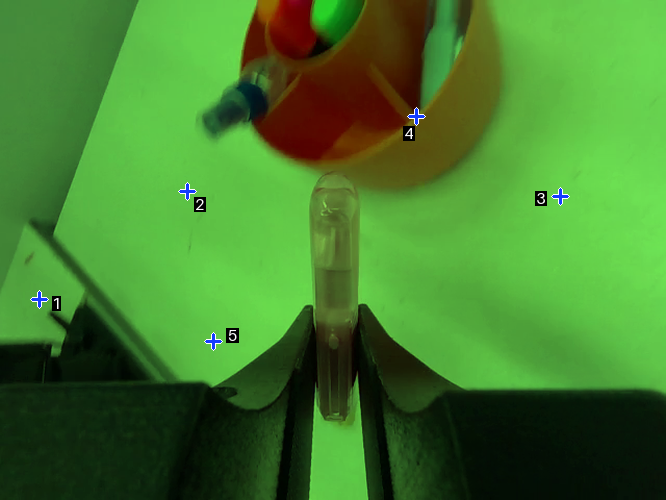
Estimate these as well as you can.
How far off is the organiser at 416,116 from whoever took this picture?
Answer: About 19.3 centimetres.
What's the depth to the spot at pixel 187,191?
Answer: Roughly 42.0 centimetres from the viewpoint.
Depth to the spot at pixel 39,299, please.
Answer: Looks like 54.8 centimetres.
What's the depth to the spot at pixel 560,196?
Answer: Maybe 24.5 centimetres.
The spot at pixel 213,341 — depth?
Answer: Close to 37.9 centimetres.
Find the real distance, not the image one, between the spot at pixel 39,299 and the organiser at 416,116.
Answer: Best guess: 58.4 centimetres.
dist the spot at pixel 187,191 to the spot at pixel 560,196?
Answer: Looks like 34.0 centimetres.
